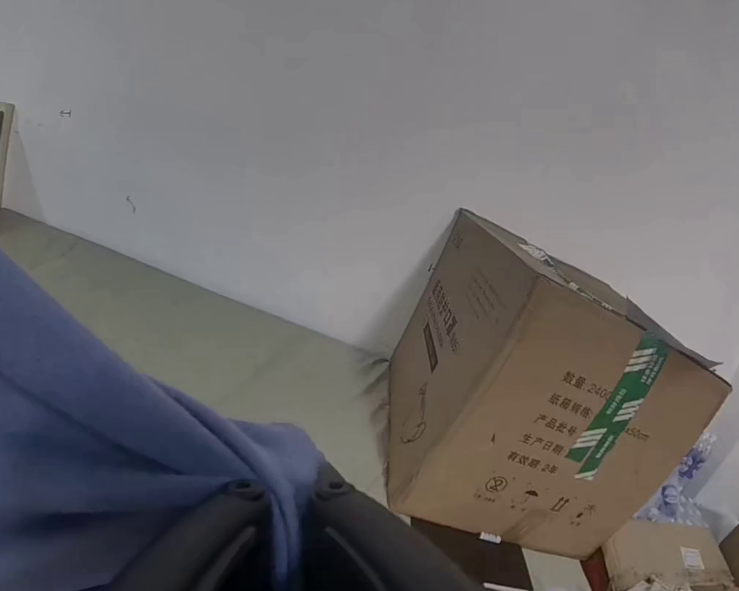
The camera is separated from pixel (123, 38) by 93.6 cm.
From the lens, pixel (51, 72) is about 94.5 cm away.
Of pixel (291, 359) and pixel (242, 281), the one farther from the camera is pixel (242, 281).
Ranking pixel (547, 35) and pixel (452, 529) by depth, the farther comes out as pixel (547, 35).
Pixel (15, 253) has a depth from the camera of 86.7 cm.
